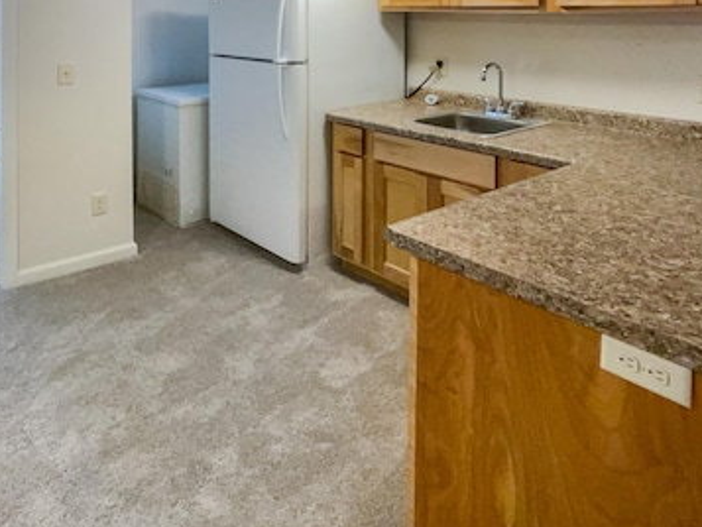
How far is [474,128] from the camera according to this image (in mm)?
3776

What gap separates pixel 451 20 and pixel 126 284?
217cm

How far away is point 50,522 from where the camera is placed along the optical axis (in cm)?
197

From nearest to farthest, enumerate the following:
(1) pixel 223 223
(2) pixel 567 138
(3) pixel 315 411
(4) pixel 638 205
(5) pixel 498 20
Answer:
(4) pixel 638 205
(3) pixel 315 411
(2) pixel 567 138
(5) pixel 498 20
(1) pixel 223 223

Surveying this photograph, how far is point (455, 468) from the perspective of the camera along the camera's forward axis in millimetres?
1676

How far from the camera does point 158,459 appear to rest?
2.31 m

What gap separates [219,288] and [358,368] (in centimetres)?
110

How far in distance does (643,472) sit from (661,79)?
2298 mm

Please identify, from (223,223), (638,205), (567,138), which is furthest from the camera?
(223,223)

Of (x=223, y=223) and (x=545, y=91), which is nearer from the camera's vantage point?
(x=545, y=91)

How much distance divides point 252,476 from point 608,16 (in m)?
2.42

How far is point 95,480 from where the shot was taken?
85.7 inches

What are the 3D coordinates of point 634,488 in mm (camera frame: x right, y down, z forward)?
(471, 381, 1347)

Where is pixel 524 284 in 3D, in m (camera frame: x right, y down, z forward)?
(0.31, 0.04, 1.41)

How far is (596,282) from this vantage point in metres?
1.41

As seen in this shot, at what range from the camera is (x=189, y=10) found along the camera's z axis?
547 cm

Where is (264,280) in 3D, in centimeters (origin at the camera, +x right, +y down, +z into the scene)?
(-46, 9, 393)

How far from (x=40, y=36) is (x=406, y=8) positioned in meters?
1.82

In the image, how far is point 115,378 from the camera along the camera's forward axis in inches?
111

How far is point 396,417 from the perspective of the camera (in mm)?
2644

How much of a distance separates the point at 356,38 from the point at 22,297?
2.18 m

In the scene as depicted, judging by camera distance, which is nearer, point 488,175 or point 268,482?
point 268,482

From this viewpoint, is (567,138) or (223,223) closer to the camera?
(567,138)
